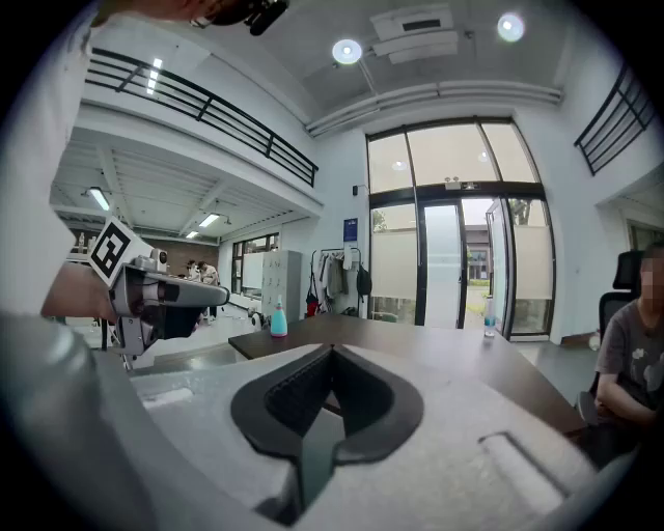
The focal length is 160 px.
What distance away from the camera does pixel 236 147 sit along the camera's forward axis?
1.528 meters

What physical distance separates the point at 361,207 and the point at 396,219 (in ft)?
2.295

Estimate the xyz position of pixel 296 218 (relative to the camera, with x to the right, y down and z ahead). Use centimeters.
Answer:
(-90.3, -116.9, 358.0)

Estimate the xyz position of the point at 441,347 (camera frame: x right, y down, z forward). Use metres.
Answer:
(0.482, 0.363, 0.584)

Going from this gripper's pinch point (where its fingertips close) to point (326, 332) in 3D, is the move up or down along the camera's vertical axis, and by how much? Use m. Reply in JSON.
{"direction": "down", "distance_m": 0.292}

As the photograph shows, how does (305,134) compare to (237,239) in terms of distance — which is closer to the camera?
(305,134)

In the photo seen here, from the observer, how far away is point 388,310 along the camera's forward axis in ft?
9.220

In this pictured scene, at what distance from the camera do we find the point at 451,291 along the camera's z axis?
88.74 inches

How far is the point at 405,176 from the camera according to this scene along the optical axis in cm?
266.9

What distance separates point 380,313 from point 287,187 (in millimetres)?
2841

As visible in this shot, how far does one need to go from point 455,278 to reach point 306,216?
3.220 metres

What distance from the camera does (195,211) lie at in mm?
2796

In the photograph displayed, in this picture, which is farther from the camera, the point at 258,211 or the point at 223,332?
the point at 258,211

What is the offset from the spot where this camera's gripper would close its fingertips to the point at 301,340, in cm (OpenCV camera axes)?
(-14.6, 28.6, 57.7)

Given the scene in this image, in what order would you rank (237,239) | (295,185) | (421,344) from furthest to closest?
1. (237,239)
2. (295,185)
3. (421,344)

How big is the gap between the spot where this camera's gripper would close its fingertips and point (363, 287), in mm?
2359

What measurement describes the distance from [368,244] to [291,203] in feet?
5.293

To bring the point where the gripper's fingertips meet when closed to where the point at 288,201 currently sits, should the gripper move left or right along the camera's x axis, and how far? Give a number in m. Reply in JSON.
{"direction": "left", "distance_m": 0.779}

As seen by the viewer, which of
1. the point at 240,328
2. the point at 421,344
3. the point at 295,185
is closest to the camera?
the point at 421,344

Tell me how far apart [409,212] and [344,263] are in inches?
60.86

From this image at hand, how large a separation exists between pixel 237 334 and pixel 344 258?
8.773 ft

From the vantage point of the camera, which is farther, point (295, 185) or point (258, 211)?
point (258, 211)

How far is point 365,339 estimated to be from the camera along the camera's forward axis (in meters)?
0.724

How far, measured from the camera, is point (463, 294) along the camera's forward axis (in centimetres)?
212.2

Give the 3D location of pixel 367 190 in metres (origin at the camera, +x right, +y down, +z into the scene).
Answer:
(0.671, -1.551, 2.932)

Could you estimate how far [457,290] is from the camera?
87.06 inches

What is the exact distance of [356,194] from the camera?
285.9 cm
